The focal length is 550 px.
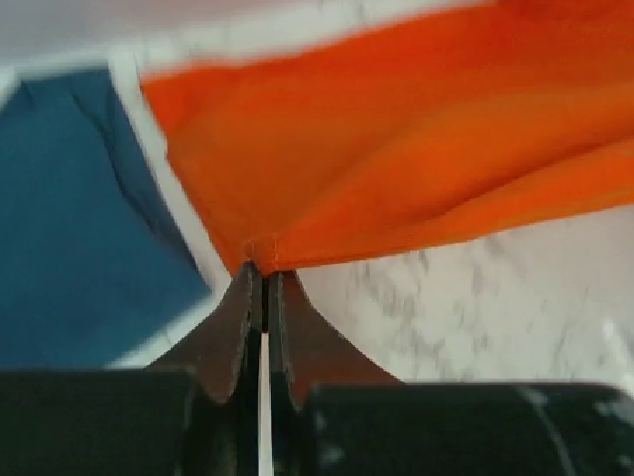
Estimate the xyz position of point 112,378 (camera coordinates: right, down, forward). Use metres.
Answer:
(-0.013, 0.009, 0.034)

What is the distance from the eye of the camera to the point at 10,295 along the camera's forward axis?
36.8 cm

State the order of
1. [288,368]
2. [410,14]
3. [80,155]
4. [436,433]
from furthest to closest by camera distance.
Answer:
[410,14]
[80,155]
[288,368]
[436,433]

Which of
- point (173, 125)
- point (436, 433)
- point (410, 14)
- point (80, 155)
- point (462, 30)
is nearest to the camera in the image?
point (436, 433)

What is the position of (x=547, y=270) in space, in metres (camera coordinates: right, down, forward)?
(0.182, 0.025, 0.453)

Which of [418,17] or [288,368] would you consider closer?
[288,368]

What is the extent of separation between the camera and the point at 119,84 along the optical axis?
1.452 feet

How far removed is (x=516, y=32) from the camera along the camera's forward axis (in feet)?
1.52

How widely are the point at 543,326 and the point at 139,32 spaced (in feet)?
1.34

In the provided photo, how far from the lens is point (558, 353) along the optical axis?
1.435 feet

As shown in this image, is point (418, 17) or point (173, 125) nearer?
point (173, 125)

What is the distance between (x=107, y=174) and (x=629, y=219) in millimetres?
421

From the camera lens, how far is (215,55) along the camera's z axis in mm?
461

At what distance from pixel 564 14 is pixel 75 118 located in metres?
0.41

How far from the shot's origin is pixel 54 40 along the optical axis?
17.53 inches

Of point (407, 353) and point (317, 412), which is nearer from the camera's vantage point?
point (317, 412)

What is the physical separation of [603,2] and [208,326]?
512mm

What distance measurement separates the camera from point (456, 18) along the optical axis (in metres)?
0.47

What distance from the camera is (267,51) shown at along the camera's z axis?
1.532 ft

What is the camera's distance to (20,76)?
0.43 metres

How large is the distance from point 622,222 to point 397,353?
220 mm

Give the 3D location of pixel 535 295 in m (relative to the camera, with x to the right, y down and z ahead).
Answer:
(0.170, 0.044, 0.447)

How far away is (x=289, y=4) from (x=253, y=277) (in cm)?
41.5
